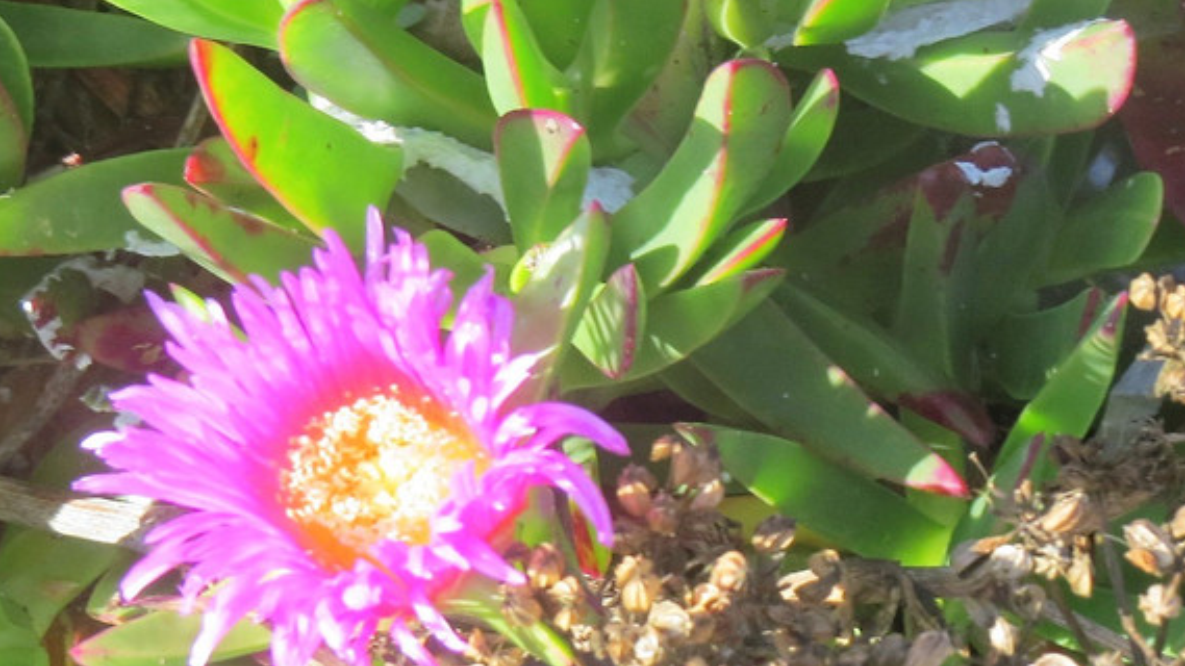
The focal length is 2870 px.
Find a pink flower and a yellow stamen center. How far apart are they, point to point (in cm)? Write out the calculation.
Pink flower: at (340, 454), depth ~ 45.3 cm
Yellow stamen center: at (371, 473), depth ~ 45.3 cm
Offset across the image ~ 0.6 cm
Depth offset = 45.3 - 45.3 = 0.0 cm
Distance = sqrt(offset across the image**2 + depth offset**2) = sqrt(0.6**2 + 0.0**2) = 0.6 cm
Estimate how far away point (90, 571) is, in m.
0.528
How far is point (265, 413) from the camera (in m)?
0.448
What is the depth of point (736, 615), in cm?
42.3
